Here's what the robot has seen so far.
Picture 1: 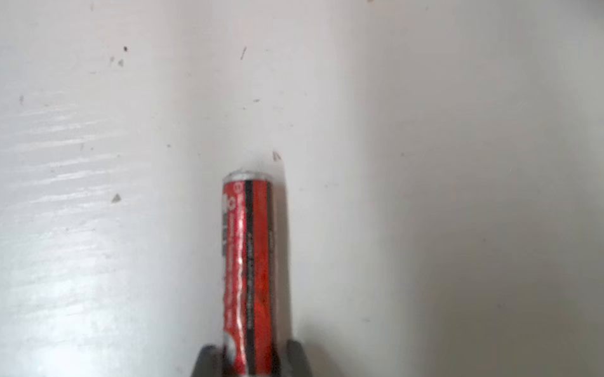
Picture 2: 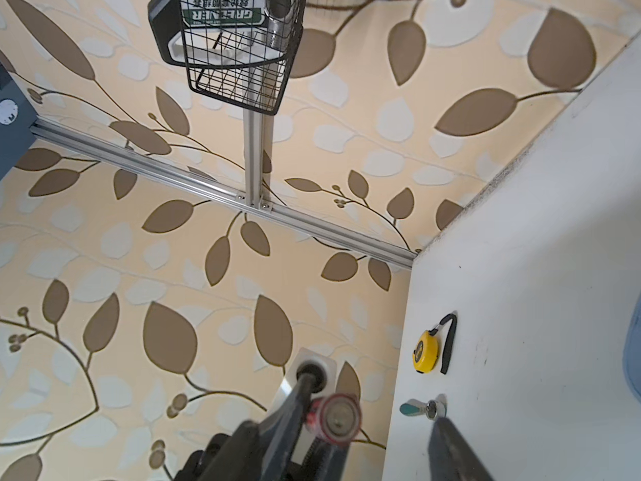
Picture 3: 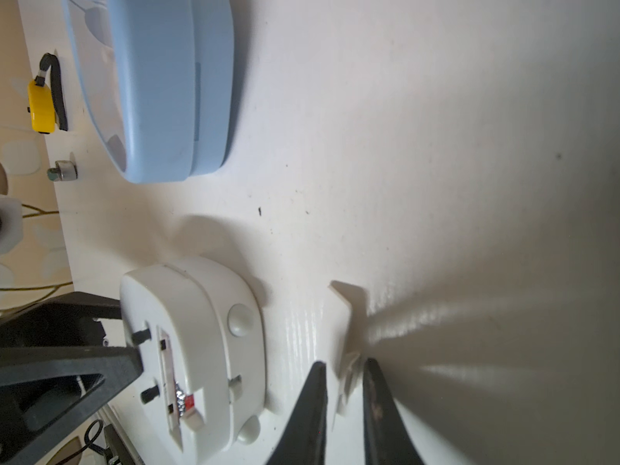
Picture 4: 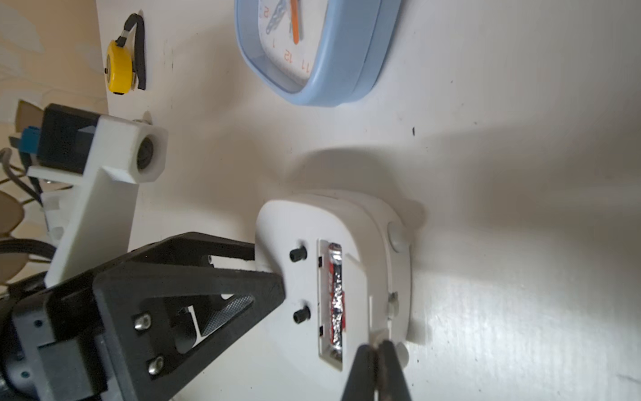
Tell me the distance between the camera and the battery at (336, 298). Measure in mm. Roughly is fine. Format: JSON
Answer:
{"value_mm": 149}
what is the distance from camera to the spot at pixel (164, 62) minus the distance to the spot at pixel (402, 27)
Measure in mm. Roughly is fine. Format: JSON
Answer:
{"value_mm": 235}
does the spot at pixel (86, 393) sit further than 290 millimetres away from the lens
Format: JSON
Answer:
{"value": false}
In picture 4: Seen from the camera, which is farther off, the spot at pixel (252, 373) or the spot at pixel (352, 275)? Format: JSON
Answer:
{"value": "spot at pixel (252, 373)"}
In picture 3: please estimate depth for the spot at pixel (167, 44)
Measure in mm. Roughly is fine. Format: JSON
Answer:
{"value_mm": 91}
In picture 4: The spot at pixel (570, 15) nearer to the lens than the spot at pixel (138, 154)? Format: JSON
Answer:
{"value": true}
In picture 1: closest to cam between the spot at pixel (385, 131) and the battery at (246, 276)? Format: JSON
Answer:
{"value": "battery at (246, 276)"}
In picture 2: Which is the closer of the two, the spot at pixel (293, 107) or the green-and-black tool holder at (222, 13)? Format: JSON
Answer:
{"value": "green-and-black tool holder at (222, 13)"}
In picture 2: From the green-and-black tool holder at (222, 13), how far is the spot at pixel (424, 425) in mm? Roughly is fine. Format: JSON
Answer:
{"value_mm": 573}
